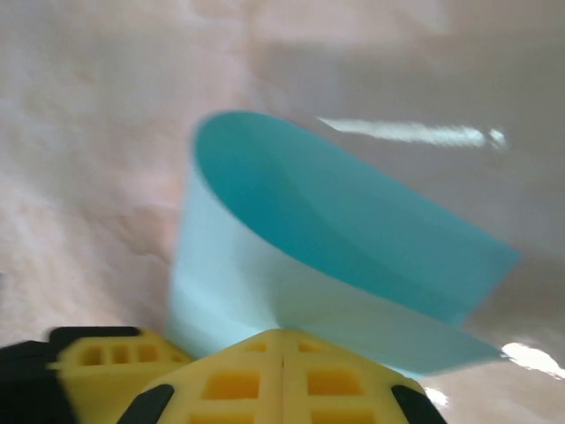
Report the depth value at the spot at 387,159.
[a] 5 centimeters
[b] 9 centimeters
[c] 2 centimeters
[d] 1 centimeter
b

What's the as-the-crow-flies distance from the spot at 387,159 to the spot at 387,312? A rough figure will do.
4 centimeters

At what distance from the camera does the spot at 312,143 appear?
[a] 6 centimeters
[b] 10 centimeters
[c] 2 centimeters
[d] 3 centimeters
b

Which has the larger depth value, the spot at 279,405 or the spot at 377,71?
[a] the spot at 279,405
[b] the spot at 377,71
b

